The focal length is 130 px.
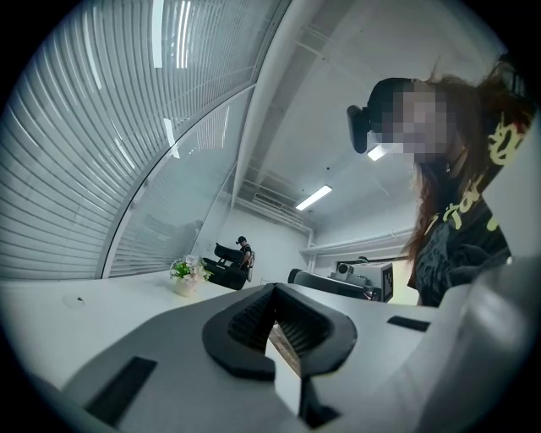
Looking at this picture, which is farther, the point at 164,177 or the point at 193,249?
the point at 193,249

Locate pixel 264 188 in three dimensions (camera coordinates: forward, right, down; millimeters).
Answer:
(3525, -206, -851)

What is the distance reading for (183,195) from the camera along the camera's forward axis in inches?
27.87

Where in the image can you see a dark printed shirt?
(461, 228)

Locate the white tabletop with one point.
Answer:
(101, 296)

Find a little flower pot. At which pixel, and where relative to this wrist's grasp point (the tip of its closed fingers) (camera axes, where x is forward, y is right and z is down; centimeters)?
[187,277], offset (35.1, -37.0, 20.2)

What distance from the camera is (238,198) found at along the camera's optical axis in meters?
3.509

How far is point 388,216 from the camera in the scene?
83.32 inches

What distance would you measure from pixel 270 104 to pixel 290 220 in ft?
9.866

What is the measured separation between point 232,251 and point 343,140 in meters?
2.498

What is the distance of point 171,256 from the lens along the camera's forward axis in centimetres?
77.8

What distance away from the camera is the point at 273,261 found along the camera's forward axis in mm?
3656

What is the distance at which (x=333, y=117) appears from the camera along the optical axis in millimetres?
1604

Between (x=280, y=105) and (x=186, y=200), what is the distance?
7.035 feet

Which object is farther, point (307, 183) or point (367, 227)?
point (307, 183)

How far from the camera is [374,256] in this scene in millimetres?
2391

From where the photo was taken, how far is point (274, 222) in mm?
4014

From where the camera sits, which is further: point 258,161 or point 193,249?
point 258,161

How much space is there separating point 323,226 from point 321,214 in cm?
39.7

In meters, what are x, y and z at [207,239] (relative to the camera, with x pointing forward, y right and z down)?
(1.826, -0.981, 0.329)
